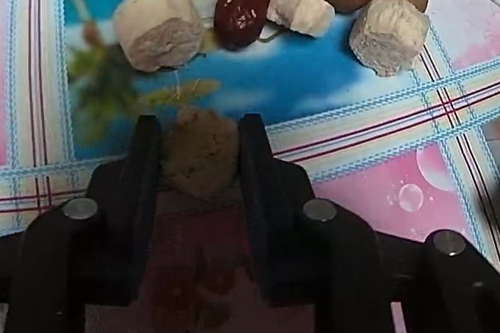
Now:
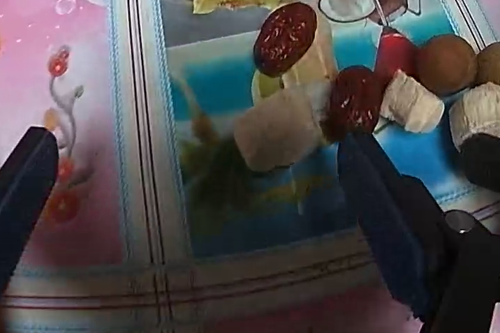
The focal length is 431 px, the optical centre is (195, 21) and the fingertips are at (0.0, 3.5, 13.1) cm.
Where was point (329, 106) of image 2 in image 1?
[216, 12]
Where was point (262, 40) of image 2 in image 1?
out of view
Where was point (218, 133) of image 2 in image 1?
[105, 39]
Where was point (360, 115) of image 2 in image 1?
[243, 13]
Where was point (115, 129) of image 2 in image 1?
[8, 36]
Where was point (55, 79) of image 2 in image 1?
out of view
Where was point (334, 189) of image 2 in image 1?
[219, 96]
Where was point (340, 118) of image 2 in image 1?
[223, 17]
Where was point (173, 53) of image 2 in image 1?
out of view
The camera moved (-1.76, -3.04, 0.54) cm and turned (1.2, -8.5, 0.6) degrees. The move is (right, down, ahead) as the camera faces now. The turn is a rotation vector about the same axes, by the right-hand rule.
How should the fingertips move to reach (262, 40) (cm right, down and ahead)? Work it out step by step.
Match in image 1: out of view, so can't triangulate
Estimated depth ~ 15.7 cm
Right of the camera = (x - centre x) * depth / focal length = (262 - 195) * 15.7 / 431 = 2.4 cm
Down from the camera = (y - centre y) * depth / focal length = (40 - 21) * 15.7 / 431 = 0.7 cm
Offset = (right, down, depth) - fingertips = (2.4, 0.7, 15.7) - (0.0, 3.5, 13.1) = (2.4, -2.8, 2.6) cm
Is that point where the fingertips would close? no
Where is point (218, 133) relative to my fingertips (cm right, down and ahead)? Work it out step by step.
Match in image 1: (105, 39)
Lens distortion: small
Without the rotation = (105, 39) rotated by (-1.2, 8.5, -0.6) degrees = (170, 48)
Disparity in y = 48 - 133 = -85 px
Pixels from centre = 48 - 21 = 27 px
Depth = (focal length * move down - pixels from centre * move ahead) / disparity = (431 * (-3.04) - 27 * 0.54) / (-85) = (-1310.24 - 14.58) / (-85) = -1324.82 / (-85) = 15.6 cm
Right of the camera = (x - centre x) * depth / focal length = (218 - 195) * 15.6 / 431 = 0.8 cm
Down from the camera = (y - centre y) * depth / focal length = (133 - 21) * 15.6 / 431 = 4.1 cm
Offset = (right, down, depth) - fingertips = (0.8, 4.1, 15.6) - (0.0, 3.5, 13.1) = (0.8, 0.6, 2.5) cm
Is that point where the fingertips would close? no
